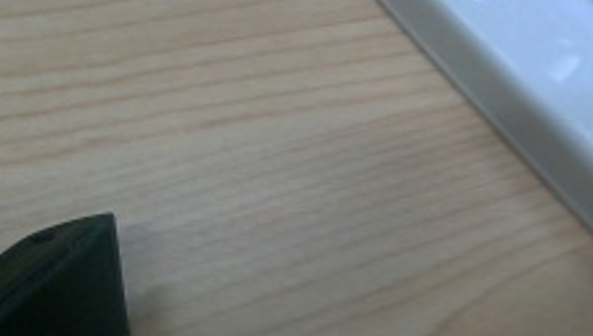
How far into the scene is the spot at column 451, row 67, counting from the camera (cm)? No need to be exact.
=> Approx. 12 cm
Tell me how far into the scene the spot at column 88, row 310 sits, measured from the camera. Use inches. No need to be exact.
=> Approx. 3 in
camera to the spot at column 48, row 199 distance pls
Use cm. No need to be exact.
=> Approx. 11 cm
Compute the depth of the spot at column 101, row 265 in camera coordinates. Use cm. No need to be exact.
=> Approx. 8 cm
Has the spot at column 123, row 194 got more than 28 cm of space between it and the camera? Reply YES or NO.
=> NO
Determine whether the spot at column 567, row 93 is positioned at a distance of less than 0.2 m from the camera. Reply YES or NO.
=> YES
